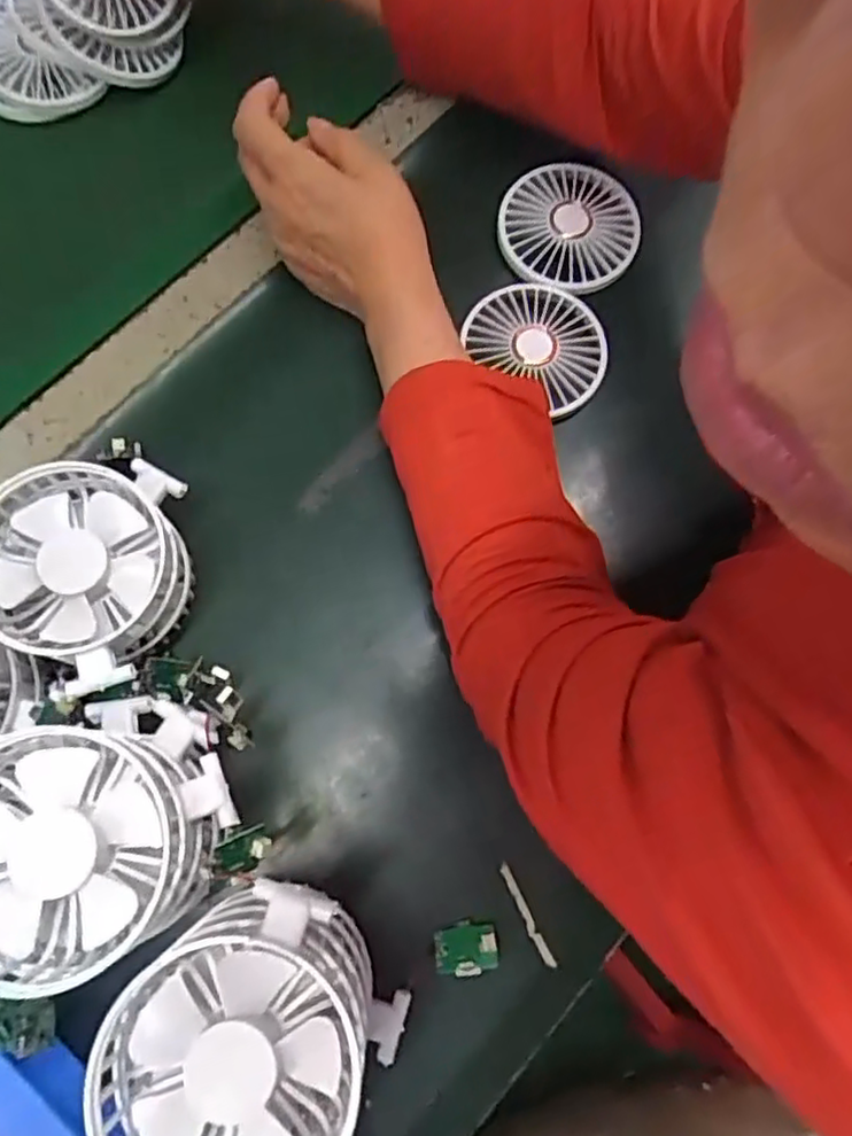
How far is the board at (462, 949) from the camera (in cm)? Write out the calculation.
Endpoints: (434, 950), (499, 950)
Actual size: about 3.3 cm
Size in pixels = 499 - 434 = 65 px
Focal length: about 760 px
Distance = focal length * actual size / size in pixels = 760 * 3.3 / 65 = 38.6 cm
